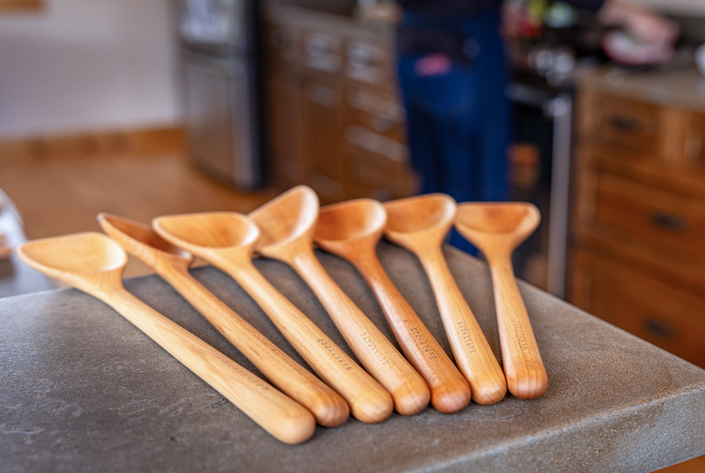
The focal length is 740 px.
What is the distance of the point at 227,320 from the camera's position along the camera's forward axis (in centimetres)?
56

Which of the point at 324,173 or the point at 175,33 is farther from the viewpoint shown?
the point at 175,33

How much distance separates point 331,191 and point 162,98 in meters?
1.94

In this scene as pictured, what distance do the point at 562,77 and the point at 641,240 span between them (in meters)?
0.48

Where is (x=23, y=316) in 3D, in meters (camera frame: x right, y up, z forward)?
(-0.28, -0.07, 0.63)

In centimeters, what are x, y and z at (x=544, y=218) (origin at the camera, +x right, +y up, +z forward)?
(56, 5, 216)

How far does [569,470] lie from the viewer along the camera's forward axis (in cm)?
48

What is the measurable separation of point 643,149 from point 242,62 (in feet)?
6.93

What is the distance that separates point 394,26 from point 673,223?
112 centimetres

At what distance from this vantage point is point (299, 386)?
466 mm

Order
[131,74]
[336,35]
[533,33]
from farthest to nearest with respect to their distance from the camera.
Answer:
1. [131,74]
2. [336,35]
3. [533,33]

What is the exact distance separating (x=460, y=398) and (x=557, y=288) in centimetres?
182

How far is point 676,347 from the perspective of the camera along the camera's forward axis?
1.90m

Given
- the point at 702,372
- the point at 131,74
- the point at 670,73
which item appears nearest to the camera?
the point at 702,372

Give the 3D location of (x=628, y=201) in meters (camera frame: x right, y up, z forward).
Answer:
(0.72, 0.09, 1.94)

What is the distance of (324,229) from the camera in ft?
2.47

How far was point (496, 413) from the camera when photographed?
47 cm

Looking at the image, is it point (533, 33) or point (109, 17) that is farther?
point (109, 17)

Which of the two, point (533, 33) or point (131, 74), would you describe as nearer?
point (533, 33)

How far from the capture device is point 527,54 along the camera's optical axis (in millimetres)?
2178

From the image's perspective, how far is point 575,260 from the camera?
2.13m

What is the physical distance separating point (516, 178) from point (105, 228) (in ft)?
5.56

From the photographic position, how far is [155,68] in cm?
457
